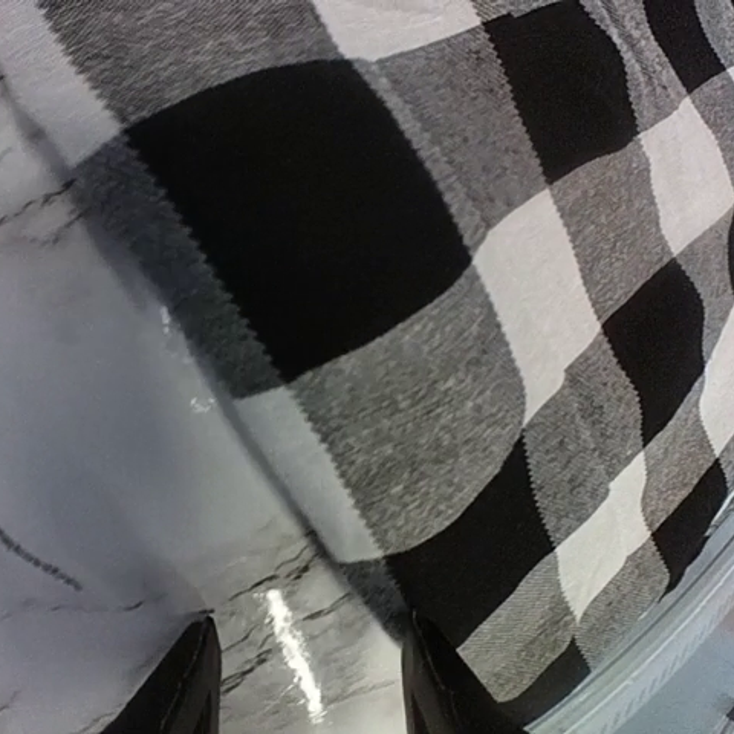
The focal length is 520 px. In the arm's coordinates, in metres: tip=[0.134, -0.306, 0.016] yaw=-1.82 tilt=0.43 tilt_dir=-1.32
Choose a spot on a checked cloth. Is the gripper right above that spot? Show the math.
Checked cloth: at (461, 243)
Where the gripper would land: (295, 621)
Error right in the picture: about 0.033 m
Error up in the picture: about 0.076 m
Picture right, in the arm's axes = (cos(yaw), sin(yaw)) = (cos(-1.82), sin(-1.82)) = (-0.247, -0.969)
Picture up, in the arm's axes = (-sin(yaw), cos(yaw)) = (0.969, -0.247)
Move = error right * picture right + error up * picture up = 0.033 * (-0.247, -0.969) + 0.076 * (0.969, -0.247) = (0.065, -0.051) m
New position = tip + move = (0.134, -0.306) + (0.065, -0.051) = (0.199, -0.357) m
Length of the move = sqrt(0.065^2 + (-0.051)^2) = 0.083 m
Lined up (within 0.02 m)? 0.083 >= 0.02, so no
